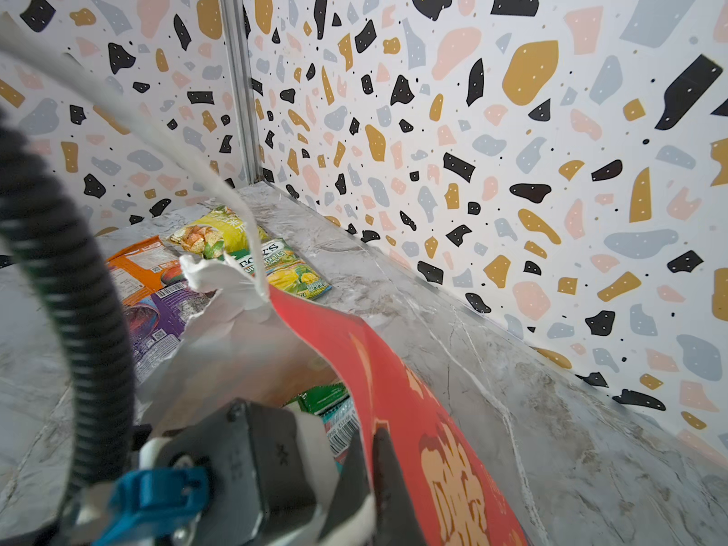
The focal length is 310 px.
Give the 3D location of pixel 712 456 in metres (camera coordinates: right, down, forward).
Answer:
(0.443, 0.217, 0.379)

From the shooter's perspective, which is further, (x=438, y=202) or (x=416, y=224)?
(x=416, y=224)

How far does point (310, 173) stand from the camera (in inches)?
26.94

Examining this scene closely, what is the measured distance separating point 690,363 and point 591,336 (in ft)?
0.331

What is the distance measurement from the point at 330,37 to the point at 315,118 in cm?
13.1

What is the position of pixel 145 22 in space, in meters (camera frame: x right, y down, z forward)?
(-0.377, -0.403, 0.533)

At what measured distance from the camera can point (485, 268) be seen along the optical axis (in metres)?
0.502

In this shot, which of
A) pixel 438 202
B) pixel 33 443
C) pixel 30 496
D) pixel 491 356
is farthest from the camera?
pixel 438 202

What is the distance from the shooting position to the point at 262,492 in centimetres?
8.4

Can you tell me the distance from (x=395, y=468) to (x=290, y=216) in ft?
2.100

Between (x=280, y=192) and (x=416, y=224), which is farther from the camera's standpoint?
(x=280, y=192)

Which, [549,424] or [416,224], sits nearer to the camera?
[549,424]

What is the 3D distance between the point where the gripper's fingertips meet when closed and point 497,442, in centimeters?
34.3

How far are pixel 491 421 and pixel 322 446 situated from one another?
35.6 centimetres

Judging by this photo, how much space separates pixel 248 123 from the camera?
0.727m

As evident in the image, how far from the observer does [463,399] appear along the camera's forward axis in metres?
0.402

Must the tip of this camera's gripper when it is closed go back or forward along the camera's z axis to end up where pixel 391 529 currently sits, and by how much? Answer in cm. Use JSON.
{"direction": "back", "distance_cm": 3.5}

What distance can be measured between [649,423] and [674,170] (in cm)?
30.7

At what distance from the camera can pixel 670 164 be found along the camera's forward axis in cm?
31.0

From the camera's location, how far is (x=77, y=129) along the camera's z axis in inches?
20.96

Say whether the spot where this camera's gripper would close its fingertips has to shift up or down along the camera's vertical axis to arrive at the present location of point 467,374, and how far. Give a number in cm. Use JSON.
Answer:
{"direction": "down", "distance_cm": 8.3}

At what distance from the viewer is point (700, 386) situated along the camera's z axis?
0.370 meters

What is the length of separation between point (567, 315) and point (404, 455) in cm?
45.6

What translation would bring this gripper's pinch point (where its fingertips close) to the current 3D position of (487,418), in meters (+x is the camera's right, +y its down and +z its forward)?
(0.155, 0.122, 0.291)

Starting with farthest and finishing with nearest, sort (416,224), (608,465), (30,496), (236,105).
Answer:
(236,105) → (416,224) → (608,465) → (30,496)

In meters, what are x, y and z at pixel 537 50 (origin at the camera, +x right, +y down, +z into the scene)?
(0.198, -0.237, 0.343)

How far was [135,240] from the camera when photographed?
0.565 m
